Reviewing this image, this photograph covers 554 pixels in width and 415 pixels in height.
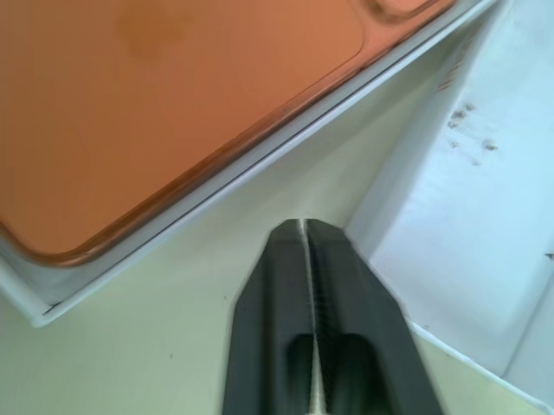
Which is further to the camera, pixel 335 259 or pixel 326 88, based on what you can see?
pixel 326 88

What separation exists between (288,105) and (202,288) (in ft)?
0.220

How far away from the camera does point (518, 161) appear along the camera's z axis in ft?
0.421

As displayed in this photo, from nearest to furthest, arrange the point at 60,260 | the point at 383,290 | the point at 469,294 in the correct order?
1. the point at 383,290
2. the point at 60,260
3. the point at 469,294

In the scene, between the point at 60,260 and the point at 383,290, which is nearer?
the point at 383,290

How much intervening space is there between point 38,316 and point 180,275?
41 mm

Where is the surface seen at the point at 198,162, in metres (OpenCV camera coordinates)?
(-0.020, -0.013, 0.095)

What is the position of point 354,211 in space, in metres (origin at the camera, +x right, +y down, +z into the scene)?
(0.031, 0.002, 0.131)

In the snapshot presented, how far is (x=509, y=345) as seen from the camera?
0.126 metres

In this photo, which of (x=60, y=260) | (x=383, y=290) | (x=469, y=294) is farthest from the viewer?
(x=469, y=294)

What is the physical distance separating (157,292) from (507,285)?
0.417 feet

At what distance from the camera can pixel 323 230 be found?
82 mm

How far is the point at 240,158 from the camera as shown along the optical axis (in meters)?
0.101

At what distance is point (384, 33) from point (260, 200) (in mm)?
69

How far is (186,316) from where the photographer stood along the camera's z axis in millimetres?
116

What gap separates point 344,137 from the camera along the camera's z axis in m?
0.129

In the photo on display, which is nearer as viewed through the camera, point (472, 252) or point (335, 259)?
point (335, 259)

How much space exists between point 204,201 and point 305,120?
0.041 meters

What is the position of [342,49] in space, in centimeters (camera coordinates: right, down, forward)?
(2.2, -5.0, 10.8)

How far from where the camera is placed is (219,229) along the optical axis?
11.8 centimetres

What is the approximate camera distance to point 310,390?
64 millimetres

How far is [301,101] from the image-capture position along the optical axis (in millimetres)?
105
